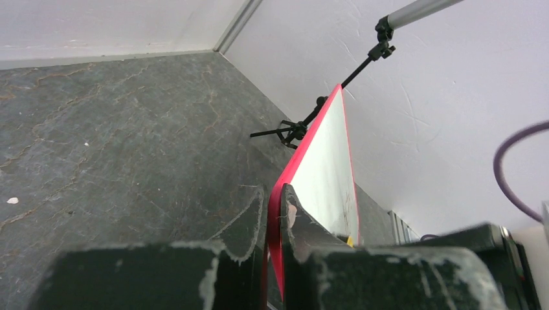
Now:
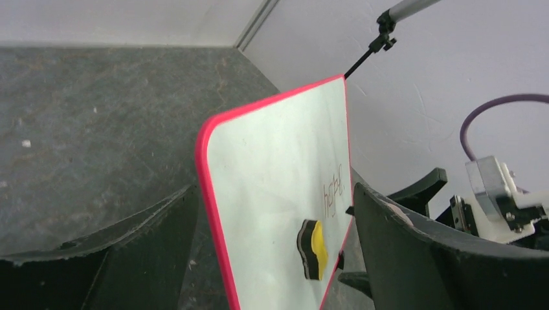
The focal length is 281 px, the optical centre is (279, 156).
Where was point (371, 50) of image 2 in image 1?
[371, 58]
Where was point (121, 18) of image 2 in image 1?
[99, 27]
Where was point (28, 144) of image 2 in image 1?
[15, 201]
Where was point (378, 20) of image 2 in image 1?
[376, 28]
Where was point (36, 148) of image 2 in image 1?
[26, 204]
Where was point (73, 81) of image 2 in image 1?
[54, 110]
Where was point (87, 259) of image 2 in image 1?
on the gripper
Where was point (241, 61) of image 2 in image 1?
[225, 66]
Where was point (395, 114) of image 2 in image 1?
[384, 117]
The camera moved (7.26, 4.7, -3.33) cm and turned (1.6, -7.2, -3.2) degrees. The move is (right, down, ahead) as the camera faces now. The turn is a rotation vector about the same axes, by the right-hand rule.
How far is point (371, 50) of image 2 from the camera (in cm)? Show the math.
Match in image 1: (371, 58)
Lens distortion: small
Without the rotation = (371, 58) rotated by (-1.6, 7.2, 3.2) degrees = (416, 68)
Parallax in x = 416 - 371 = 45 px
Pixels from centre = 416 - 279 = 137 px
Depth = (focal length × move right - pixels from centre × move ahead) / parallax = (281 × 7.26 - 137 × (-3.33)) / 45 = (2040.06 - (-456.21)) / 45 = 2496.27 / 45 = 55.5 cm
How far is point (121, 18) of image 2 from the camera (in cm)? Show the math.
Match in image 1: (99, 27)
Lens distortion: small
Without the rotation = (99, 27) rotated by (-1.6, 7.2, 3.2) degrees = (154, 36)
Parallax in x = 154 - 121 = 33 px
Pixels from centre = 154 - 279 = -125 px
Depth = (focal length × move right - pixels from centre × move ahead) / parallax = (281 × 7.26 - (-125) × (-3.33)) / 33 = (2040.06 - 416.25) / 33 = 1623.81 / 33 = 49.2 cm
